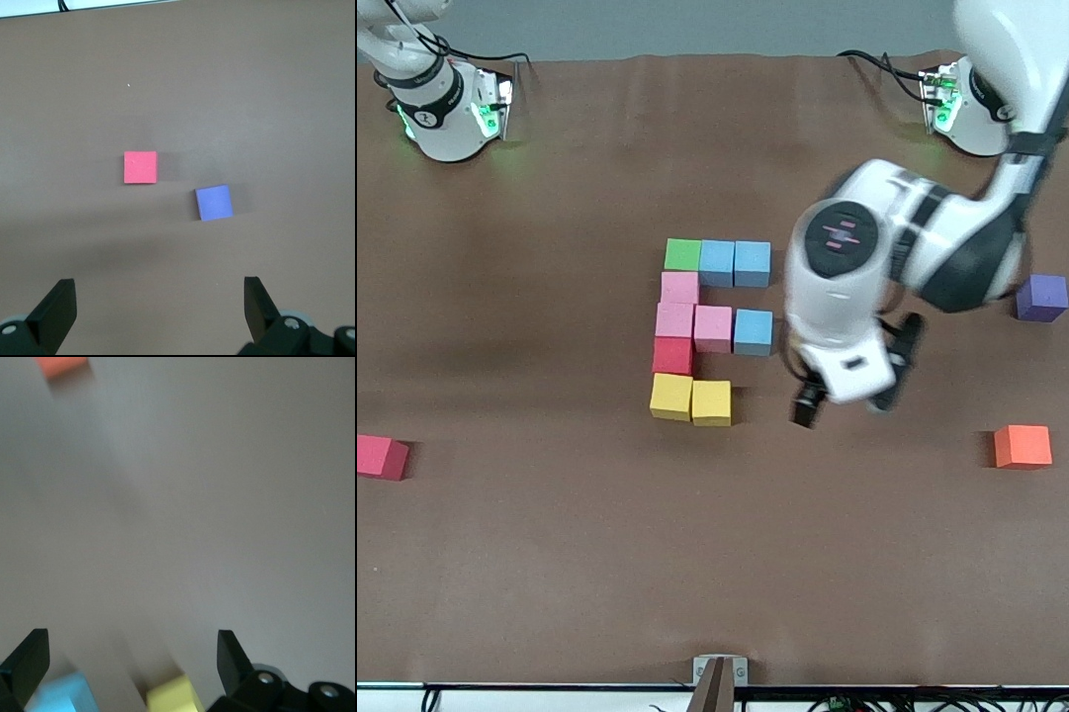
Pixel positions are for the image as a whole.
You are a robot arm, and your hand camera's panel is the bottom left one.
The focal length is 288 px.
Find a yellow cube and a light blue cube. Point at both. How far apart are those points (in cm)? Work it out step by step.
Yellow cube: pixel (175, 697), depth ≈ 35.6 cm
Light blue cube: pixel (60, 693), depth ≈ 33.6 cm
Gap in the image plane ≈ 13.9 cm
Depth gap = 35.6 - 33.6 = 2.0 cm
Distance = sqrt(gap in the image plane^2 + depth gap^2) = sqrt(13.9^2 + 2.0^2) = 14.0 cm
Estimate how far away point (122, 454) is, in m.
0.366
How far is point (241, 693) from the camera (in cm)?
9.5
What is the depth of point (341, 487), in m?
0.367
